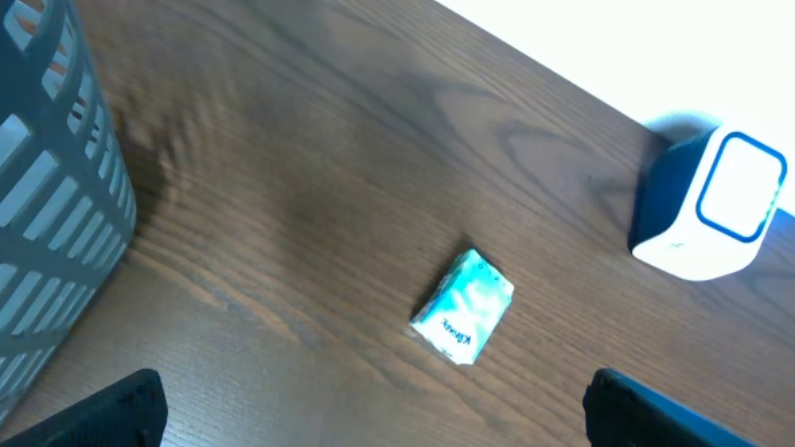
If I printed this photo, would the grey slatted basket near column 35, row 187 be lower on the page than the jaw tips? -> No.
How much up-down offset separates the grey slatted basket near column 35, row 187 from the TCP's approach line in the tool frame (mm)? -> 11mm up.
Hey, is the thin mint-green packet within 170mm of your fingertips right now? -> No.
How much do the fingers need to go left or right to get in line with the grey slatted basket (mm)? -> 143mm to the left.
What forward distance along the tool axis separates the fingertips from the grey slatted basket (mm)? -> Approx. 104mm.
